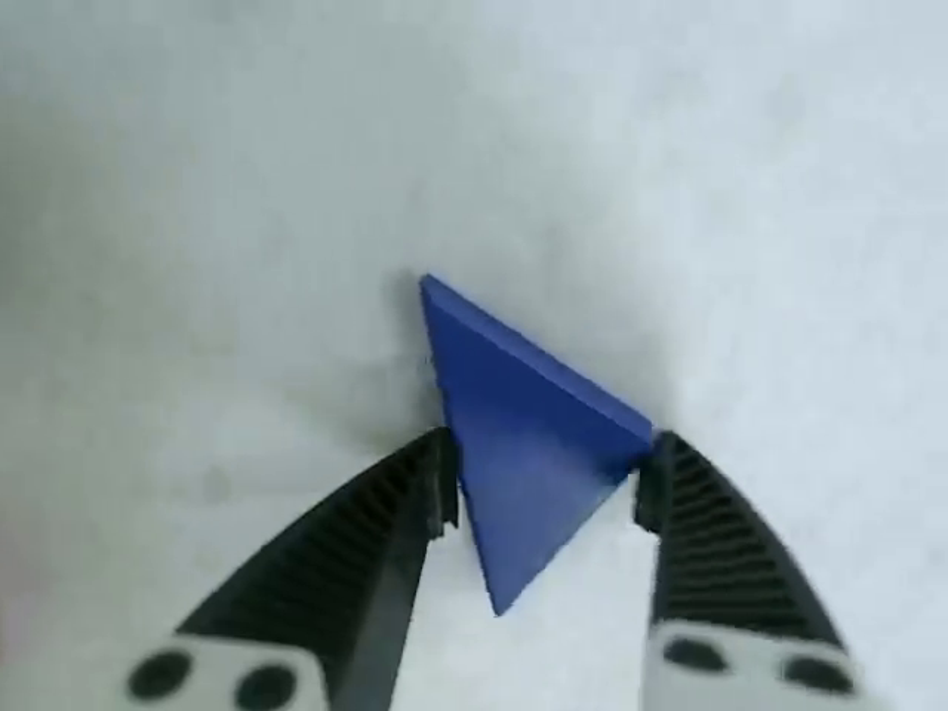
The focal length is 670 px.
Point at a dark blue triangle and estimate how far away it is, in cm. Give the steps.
Pixel: (526, 430)
Edges: (458, 446), (628, 406)
Span in pixels = sqrt((628 - 458)**2 + (446 - 406)**2) = 175 px
Real span ~ 3.0 cm
Distance from the camera = focal length * real span / span in pixels = 670 * 3.0 / 175 = 11.5 cm
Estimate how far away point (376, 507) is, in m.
0.10
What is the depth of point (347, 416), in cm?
11.9
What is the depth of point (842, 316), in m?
0.11
